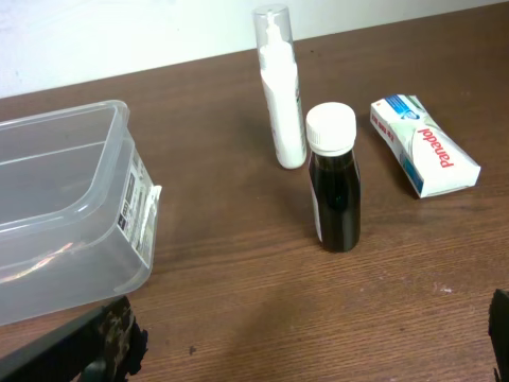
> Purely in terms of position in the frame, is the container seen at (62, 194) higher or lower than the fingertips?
Higher.
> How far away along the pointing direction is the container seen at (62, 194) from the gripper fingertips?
Around 21.8 cm.
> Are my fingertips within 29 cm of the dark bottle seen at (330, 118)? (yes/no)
Yes.
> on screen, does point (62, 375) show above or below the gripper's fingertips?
Below.
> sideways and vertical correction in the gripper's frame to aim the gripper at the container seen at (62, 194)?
Left 22.5 cm; down 6.7 cm.
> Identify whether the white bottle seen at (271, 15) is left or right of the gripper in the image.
Left.
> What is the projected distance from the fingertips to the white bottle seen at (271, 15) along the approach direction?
Around 22.7 cm.
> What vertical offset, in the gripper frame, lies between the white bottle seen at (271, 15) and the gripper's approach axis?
Up 8.4 cm.
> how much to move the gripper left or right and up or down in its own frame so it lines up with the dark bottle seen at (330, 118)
Right 1.8 cm; up 2.5 cm.
